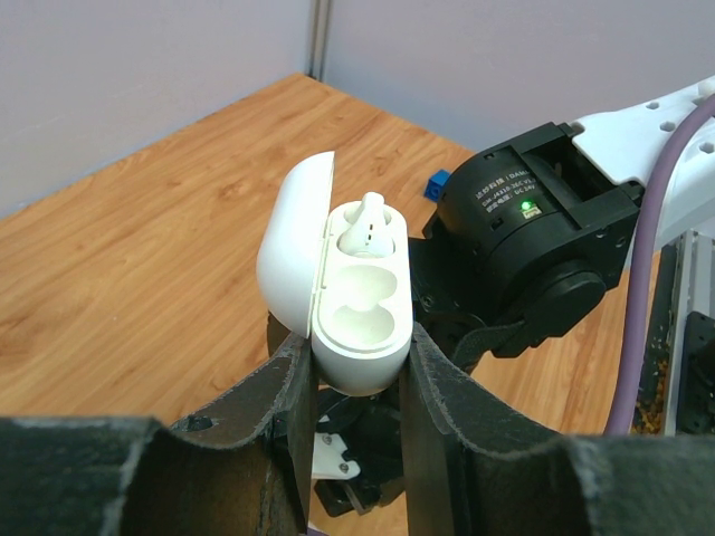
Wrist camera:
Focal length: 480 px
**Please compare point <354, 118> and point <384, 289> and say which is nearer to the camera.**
point <384, 289>

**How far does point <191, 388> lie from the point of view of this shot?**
approx. 0.449 m

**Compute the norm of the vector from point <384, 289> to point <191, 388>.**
approx. 0.381 m

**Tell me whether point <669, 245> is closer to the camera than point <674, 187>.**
no

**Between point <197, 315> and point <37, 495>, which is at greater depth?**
point <197, 315>

